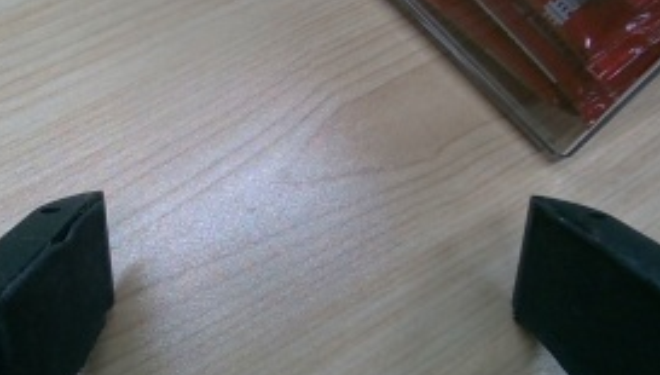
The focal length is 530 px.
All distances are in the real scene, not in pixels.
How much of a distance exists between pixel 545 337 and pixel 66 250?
8.6 centimetres

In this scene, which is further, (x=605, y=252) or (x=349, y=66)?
(x=349, y=66)

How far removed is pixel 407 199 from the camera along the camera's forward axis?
0.492 feet

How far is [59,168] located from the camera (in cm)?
13.3

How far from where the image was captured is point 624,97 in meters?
0.152

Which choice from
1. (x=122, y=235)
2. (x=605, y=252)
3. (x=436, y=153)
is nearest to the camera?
(x=605, y=252)

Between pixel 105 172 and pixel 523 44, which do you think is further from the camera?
pixel 523 44

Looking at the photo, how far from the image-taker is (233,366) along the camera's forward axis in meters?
0.123

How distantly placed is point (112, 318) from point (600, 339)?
102 mm

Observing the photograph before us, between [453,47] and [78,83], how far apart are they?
0.378ft

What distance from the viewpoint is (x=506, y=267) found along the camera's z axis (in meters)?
0.148

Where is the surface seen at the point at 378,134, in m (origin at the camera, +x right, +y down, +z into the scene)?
(0.014, -0.016, 0.157)

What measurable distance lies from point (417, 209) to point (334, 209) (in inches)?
0.91

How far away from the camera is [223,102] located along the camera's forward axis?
151 mm

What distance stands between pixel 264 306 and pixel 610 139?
0.117 m

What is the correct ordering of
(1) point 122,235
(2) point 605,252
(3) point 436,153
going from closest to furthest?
(2) point 605,252 < (1) point 122,235 < (3) point 436,153

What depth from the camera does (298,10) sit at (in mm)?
170

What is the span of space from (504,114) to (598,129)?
0.082ft

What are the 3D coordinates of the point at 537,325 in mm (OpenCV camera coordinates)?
(39, 27, 106)

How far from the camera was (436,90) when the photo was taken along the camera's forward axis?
0.548 ft

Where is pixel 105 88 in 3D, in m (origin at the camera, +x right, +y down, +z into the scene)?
(-0.065, -0.029, 0.145)

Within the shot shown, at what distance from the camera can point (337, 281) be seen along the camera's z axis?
136mm
